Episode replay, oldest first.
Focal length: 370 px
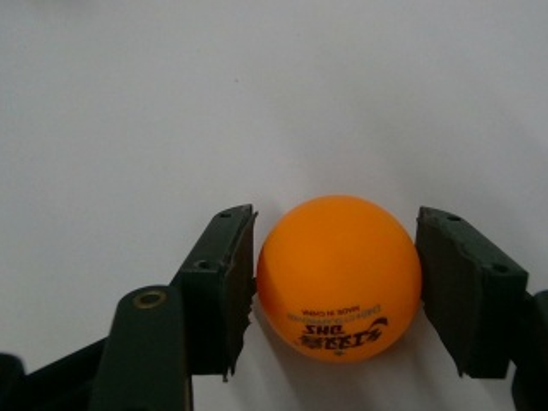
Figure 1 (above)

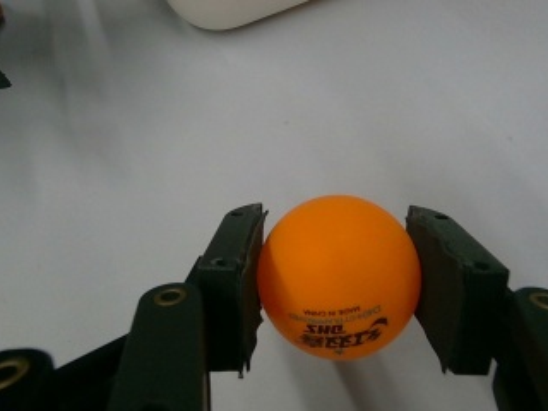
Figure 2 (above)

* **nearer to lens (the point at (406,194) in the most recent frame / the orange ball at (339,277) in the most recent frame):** The orange ball at (339,277) in the most recent frame
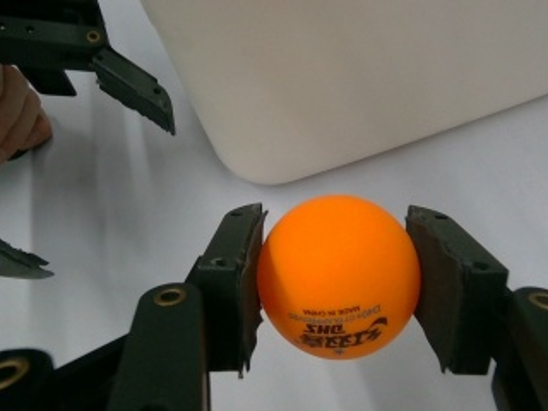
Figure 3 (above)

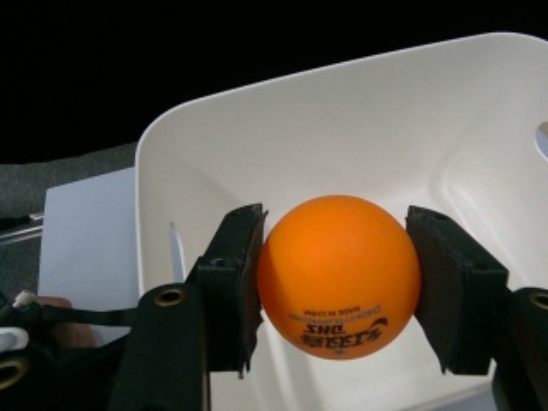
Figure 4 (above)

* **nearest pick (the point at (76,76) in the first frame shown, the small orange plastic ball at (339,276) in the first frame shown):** The small orange plastic ball at (339,276) in the first frame shown
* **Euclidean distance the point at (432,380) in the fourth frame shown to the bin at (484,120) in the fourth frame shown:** 20 centimeters
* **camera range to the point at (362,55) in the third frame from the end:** 20 centimeters
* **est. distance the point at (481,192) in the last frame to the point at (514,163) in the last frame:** 4 centimeters
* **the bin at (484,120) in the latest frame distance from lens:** 28 centimeters
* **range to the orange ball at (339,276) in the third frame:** 8 centimeters
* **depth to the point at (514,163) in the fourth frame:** 27 centimeters
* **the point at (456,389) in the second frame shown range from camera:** 12 centimeters
